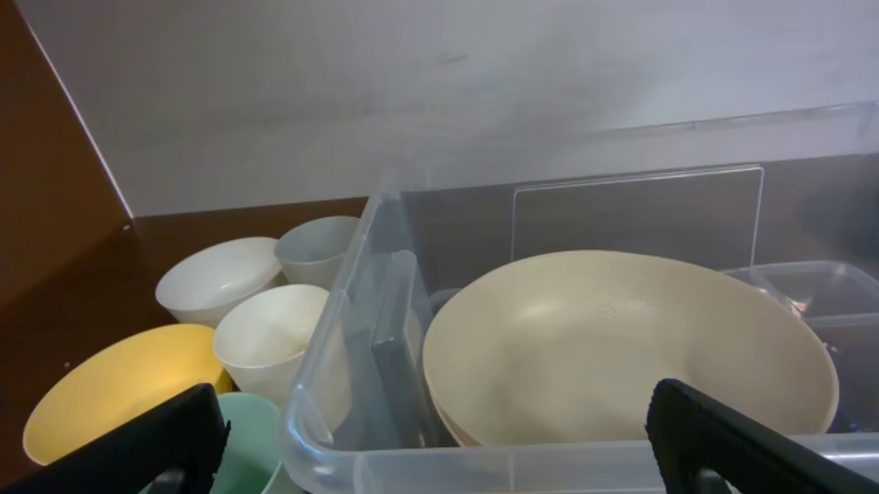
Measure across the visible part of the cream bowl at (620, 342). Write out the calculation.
Actual span ≈ 20.4 cm
Edge pixels: (423, 352), (818, 338)
Span in the image = √((818 - 423)² + (352 - 338)²) = 395 px
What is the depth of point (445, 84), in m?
0.567
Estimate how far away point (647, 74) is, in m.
0.539
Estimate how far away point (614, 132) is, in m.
0.331
